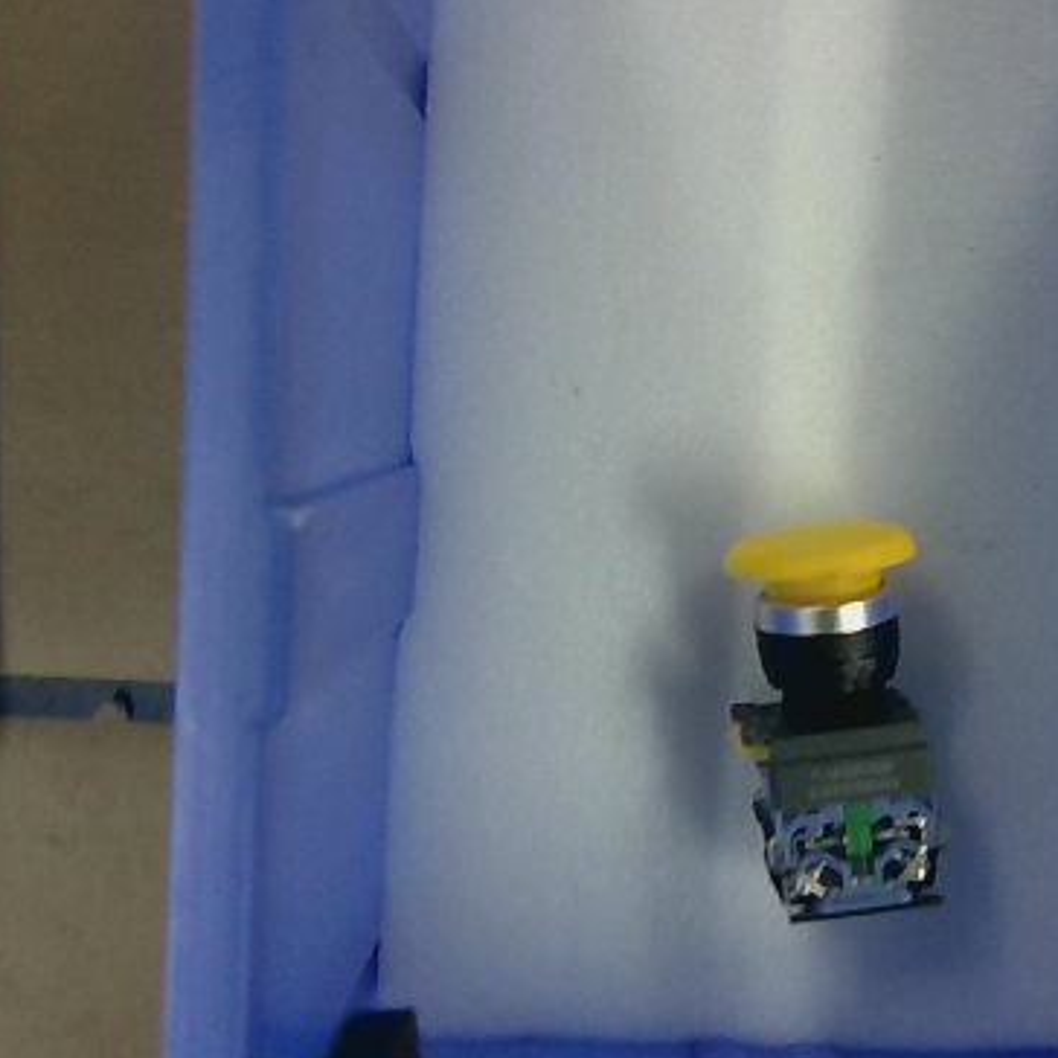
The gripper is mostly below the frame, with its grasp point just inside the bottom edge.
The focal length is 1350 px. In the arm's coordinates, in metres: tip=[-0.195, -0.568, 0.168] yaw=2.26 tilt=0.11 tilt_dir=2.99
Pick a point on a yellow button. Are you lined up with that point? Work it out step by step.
Yellow button: pixel (812, 565)
Going straight down, the gripper lands at: (727, 789)
Error right in the image ≈ 0.015 m
Error up in the image ≈ 0.050 m
Image right, in the arm's axes = (cos(yaw), sin(yaw)) = (cos(2.26), sin(2.26)) = (-0.636, 0.772)
Image up, in the arm's axes = (-sin(yaw), cos(yaw)) = (-0.772, -0.636)
Move = error right · image right + error up · image up = 0.015 · (-0.636, 0.772) + 0.050 · (-0.772, -0.636) = (-0.048, -0.020) m
Target = tip + move = (-0.195, -0.568) + (-0.048, -0.020) = (-0.243, -0.588) m
Length of the move = √((-0.048)² + (-0.020)²) = 0.052 m
Lined up (within 0.02 m)? 0.052 ≥ 0.02, so no
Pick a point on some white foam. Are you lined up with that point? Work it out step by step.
White foam: pixel (829, 164)
Going straight down, the gripper lands at: (727, 789)
Error right in the image ≈ 0.025 m
Error up in the image ≈ 0.134 m
Image right, in the arm's axes = (cos(yaw), sin(yaw)) = (cos(2.26), sin(2.26)) = (-0.636, 0.772)
Image up, in the arm's axes = (-sin(yaw), cos(yaw)) = (-0.772, -0.636)
Move = error right · image right + error up · image up = 0.025 · (-0.636, 0.772) + 0.134 · (-0.772, -0.636) = (-0.119, -0.066) m
Target = tip + move = (-0.195, -0.568) + (-0.119, -0.066) = (-0.314, -0.634) m
Length of the move = √((-0.119)² + (-0.066)²) = 0.136 m
Lined up (within 0.02 m)? 0.136 ≥ 0.02, so no
